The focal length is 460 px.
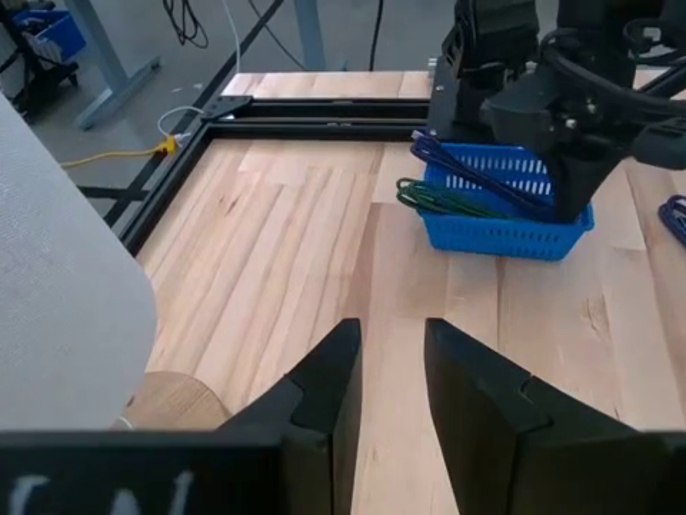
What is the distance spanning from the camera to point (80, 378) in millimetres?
183

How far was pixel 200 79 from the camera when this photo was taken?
271.3 centimetres

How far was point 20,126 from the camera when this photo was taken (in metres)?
0.166

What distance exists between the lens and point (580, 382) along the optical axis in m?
0.358

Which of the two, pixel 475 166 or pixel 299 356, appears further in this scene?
pixel 475 166

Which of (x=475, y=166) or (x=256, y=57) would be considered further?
(x=256, y=57)

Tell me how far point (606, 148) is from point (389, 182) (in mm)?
262

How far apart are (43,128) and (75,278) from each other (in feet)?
9.643

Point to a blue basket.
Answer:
(508, 215)

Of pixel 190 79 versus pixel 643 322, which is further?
pixel 190 79

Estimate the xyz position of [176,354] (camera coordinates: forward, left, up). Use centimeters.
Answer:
(42.7, 15.3, -8.9)

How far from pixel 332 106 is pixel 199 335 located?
37.2cm

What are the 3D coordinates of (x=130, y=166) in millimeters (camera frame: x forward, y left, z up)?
(2210, 1003, 430)

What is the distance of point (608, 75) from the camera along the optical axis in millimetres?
313

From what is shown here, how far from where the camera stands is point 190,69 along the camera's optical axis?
281.3 cm

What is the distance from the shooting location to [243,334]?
432mm

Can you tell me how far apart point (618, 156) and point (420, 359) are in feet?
0.710

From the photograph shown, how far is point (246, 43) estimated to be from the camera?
282.8 cm
